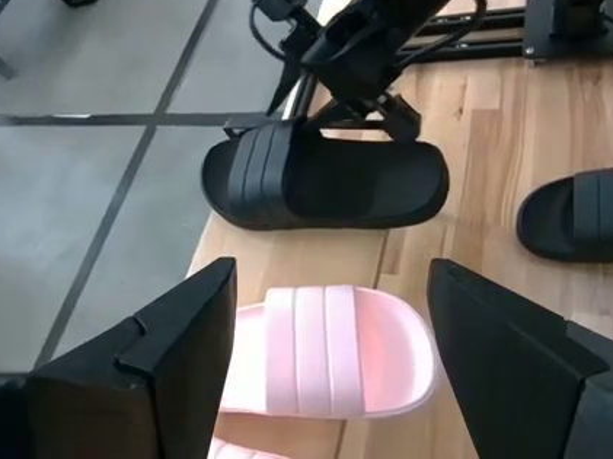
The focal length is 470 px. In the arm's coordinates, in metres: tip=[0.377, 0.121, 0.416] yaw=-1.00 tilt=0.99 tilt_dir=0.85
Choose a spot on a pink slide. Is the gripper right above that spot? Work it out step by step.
Pink slide: pixel (331, 350)
Going straight down, the gripper lands at: (487, 455)
Error right in the image ≈ -0.082 m
Error up in the image ≈ 0.055 m
Image right, in the arm's axes = (cos(yaw), sin(yaw)) = (cos(-1.00), sin(-1.00)) = (0.540, -0.841)
Image up, in the arm's axes = (-sin(yaw), cos(yaw)) = (0.841, 0.540)
Move = error right × image right + error up × image up = -0.082 × (0.540, -0.841) + 0.055 × (0.841, 0.540) = (0.002, 0.099) m
New position = tip + move = (0.377, 0.121) + (0.002, 0.099) = (0.379, 0.220) m
Distance to move = √(0.002² + 0.099²) = 0.099 m
Lined up (within 0.02 m)? 0.099 ≥ 0.02, so no
